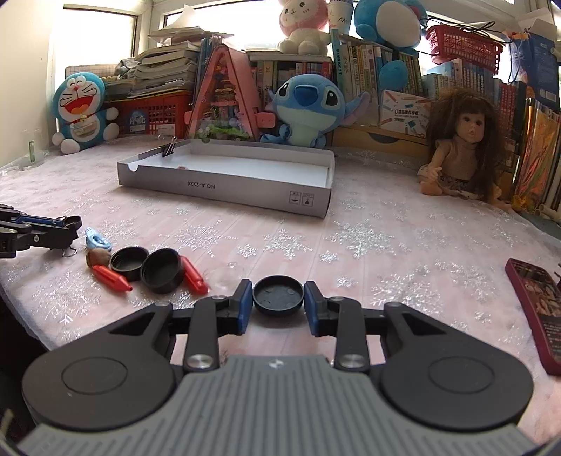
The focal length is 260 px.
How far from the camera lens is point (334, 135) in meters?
0.566

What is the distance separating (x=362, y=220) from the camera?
0.964ft

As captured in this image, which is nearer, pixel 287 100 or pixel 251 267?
pixel 251 267

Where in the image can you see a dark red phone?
[536,302]

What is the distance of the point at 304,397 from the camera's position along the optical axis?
0.045 m

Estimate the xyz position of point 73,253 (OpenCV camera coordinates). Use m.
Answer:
(-0.188, 0.027, 0.186)

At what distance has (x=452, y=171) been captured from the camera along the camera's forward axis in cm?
42.8

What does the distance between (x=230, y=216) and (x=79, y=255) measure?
0.161m

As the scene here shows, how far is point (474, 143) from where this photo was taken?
1.280ft

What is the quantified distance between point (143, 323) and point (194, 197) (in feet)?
0.826

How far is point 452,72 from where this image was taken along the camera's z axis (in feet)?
1.428

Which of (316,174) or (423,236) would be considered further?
(316,174)

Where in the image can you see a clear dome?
(224, 274)

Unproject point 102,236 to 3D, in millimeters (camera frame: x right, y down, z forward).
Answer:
(-161, 12, 201)

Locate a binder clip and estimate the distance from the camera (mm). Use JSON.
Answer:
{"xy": [168, 150], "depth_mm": 441}

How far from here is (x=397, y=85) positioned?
0.495 metres

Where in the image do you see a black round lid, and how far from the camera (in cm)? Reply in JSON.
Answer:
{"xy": [278, 295], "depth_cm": 15.2}

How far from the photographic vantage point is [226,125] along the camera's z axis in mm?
533

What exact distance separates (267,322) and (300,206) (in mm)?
163

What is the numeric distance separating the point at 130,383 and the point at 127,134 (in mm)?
831

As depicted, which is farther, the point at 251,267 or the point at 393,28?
the point at 393,28

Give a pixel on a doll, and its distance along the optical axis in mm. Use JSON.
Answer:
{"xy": [459, 144], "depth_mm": 408}
